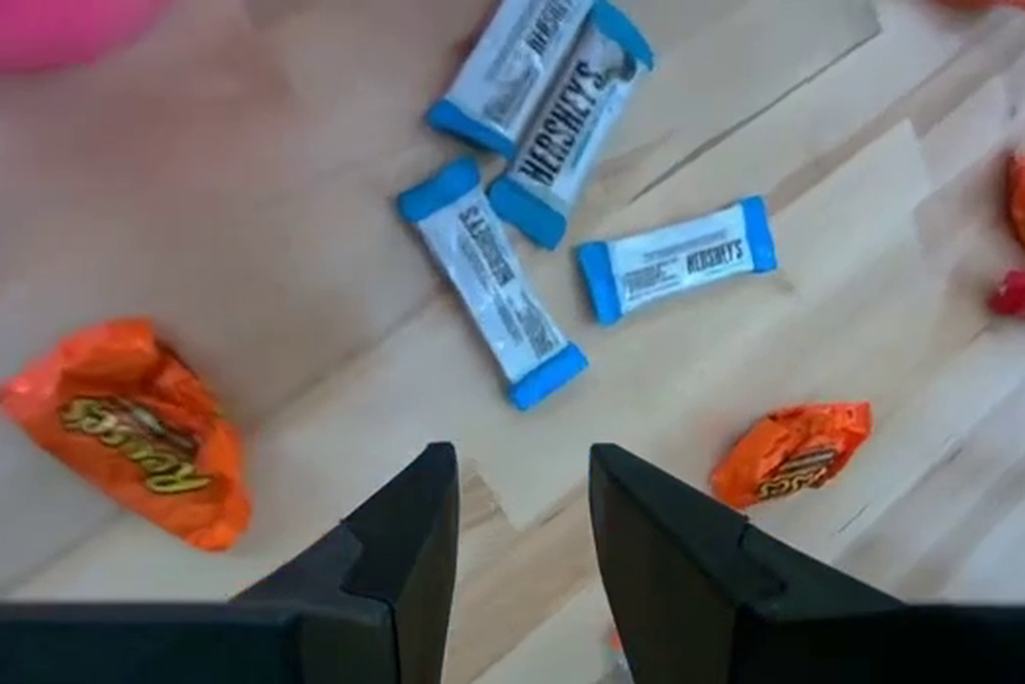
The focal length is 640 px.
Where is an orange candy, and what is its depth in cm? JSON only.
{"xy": [106, 400], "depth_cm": 19.0}
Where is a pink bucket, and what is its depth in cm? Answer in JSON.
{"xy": [12, 36], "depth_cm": 17.3}
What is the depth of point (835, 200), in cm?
30.5
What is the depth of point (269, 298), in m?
0.217
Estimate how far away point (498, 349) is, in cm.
23.6
